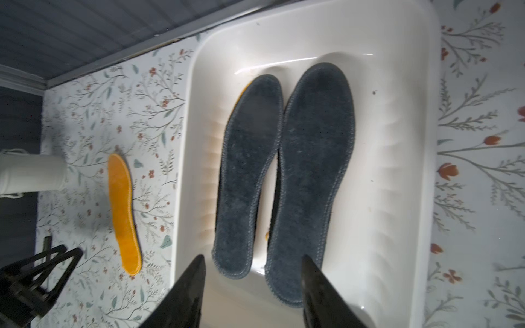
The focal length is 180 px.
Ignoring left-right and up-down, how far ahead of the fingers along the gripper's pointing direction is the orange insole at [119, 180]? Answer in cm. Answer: around 27 cm
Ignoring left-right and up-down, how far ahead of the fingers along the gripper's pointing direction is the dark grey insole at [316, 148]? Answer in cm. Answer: around 13 cm
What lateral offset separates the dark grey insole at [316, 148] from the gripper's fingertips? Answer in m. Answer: right: 0.07 m
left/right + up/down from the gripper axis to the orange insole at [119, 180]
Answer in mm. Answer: left: 290 mm / down: 122 mm
